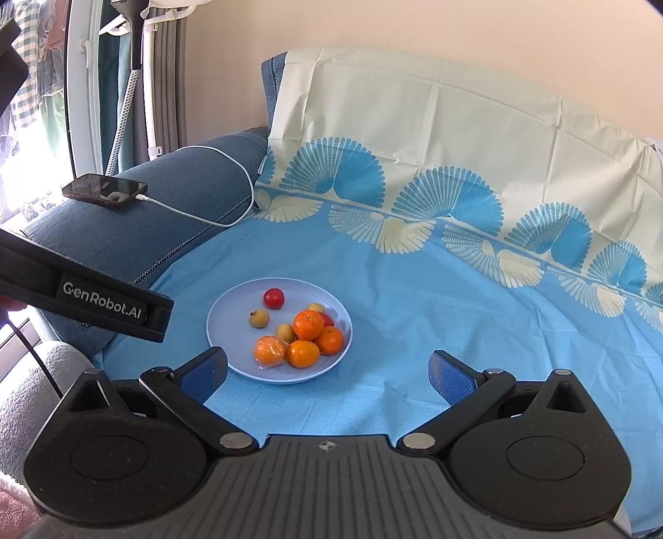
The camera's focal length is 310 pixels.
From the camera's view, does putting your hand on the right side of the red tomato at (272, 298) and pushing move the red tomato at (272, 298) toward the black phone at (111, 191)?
Yes
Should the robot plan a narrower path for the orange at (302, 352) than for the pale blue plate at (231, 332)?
Yes
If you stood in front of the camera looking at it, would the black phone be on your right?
Yes
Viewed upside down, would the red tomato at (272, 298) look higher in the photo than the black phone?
Yes
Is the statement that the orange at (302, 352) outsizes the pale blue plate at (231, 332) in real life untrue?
Yes
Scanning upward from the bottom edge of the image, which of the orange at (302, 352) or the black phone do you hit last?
The black phone
